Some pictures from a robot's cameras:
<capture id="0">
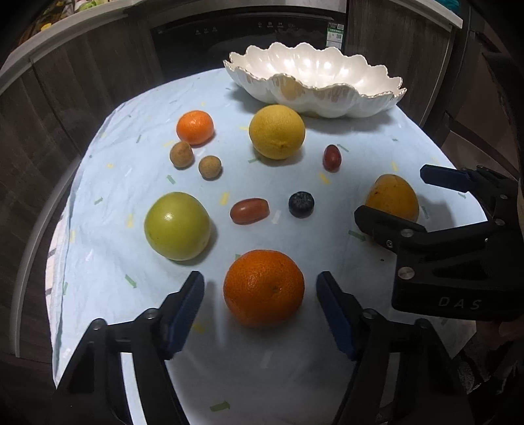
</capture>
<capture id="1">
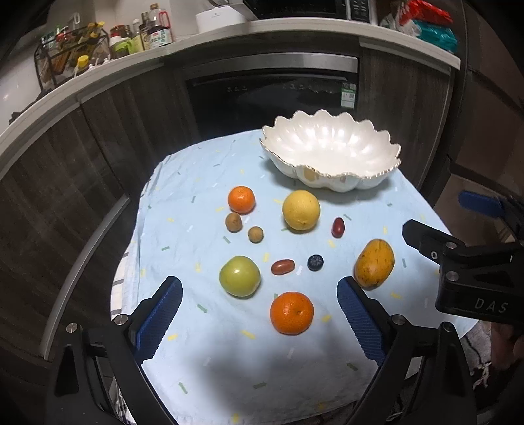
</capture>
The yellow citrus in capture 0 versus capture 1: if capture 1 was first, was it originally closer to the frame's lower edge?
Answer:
yes
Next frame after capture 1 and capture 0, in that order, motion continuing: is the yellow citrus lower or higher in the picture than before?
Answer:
higher
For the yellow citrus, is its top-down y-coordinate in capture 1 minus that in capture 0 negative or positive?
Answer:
positive
